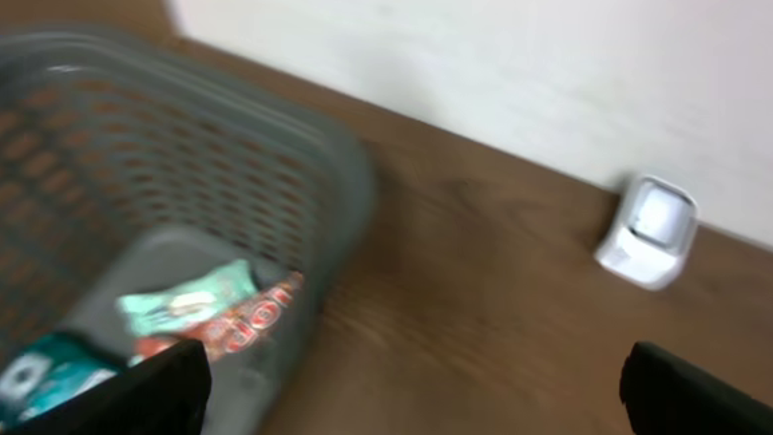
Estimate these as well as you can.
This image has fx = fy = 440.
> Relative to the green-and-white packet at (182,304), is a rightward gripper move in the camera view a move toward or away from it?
away from
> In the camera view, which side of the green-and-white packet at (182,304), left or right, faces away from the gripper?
left
